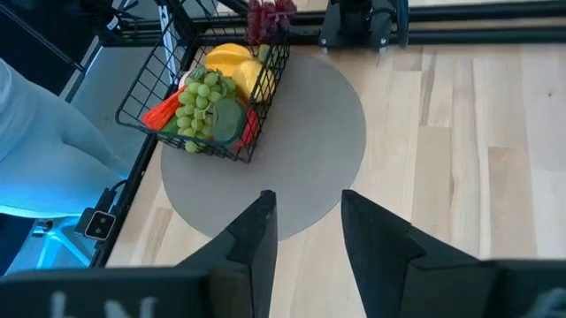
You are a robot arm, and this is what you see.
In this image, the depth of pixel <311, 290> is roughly 39.3cm.
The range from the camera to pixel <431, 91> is 46.7cm.
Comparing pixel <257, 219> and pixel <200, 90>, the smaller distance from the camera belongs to pixel <257, 219>.
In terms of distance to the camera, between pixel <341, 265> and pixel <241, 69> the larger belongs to pixel <241, 69>.
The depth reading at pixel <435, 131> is 43.9cm.
